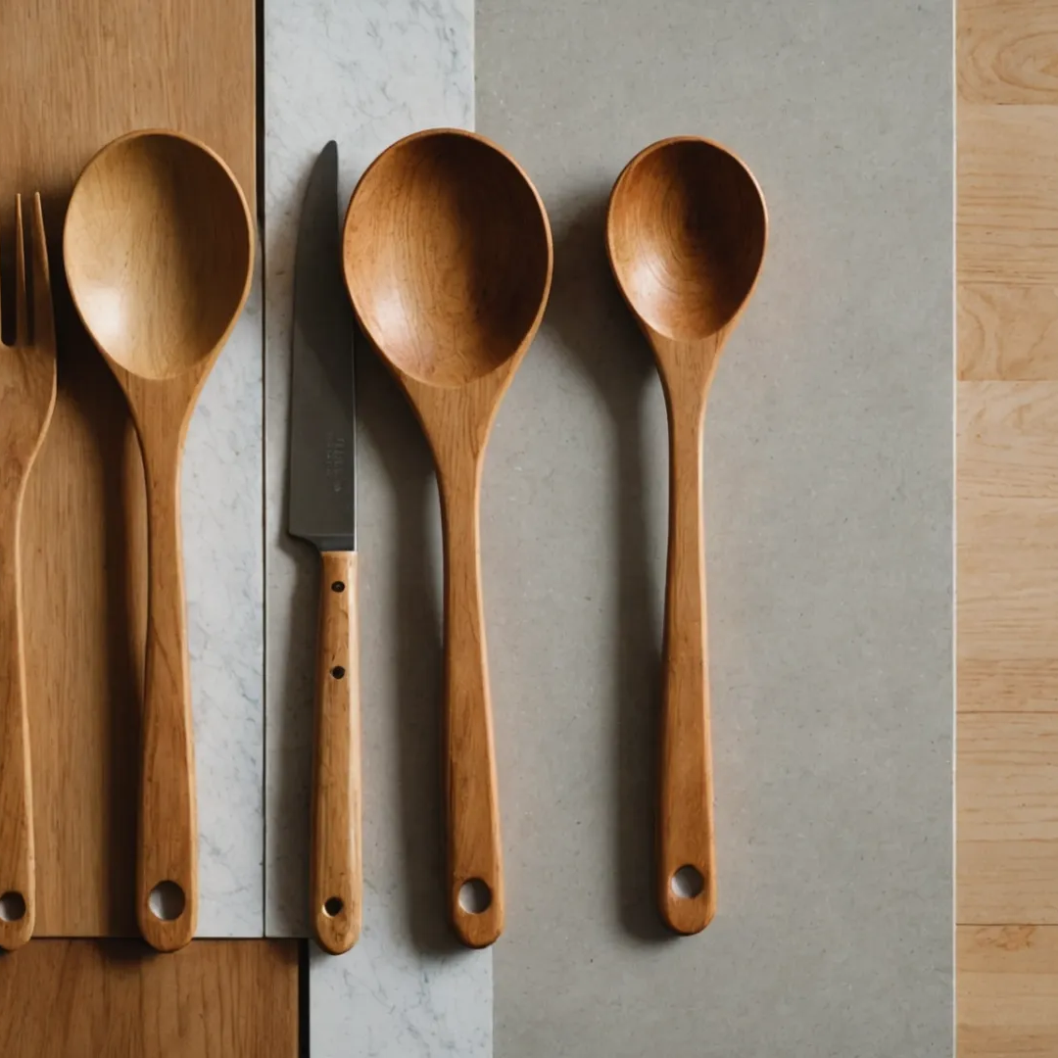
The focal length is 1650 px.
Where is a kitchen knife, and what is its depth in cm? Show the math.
Position in the image: (334, 542)
Opposite edges: (323, 148), (340, 952)
Apparent size = √((340 − 323)² + (952 − 148)²) = 804 px
Actual size ≈ 29.6 cm
Distance = focal length × actual size / apparent size = 1650 × 29.6 / 804 = 60.7 cm
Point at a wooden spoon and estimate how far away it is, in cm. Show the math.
Position in the image: (164, 357)
Opposite edges: (158, 131), (169, 946)
Apparent size = √((169 − 158)² + (946 − 131)²) = 815 px
Actual size ≈ 30.0 cm
Distance = focal length × actual size / apparent size = 1650 × 30.0 / 815 = 60.7 cm
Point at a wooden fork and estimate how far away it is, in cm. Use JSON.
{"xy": [6, 465], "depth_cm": 60.7}
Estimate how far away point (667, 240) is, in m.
0.61
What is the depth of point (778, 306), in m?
0.62
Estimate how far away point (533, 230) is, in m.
0.61
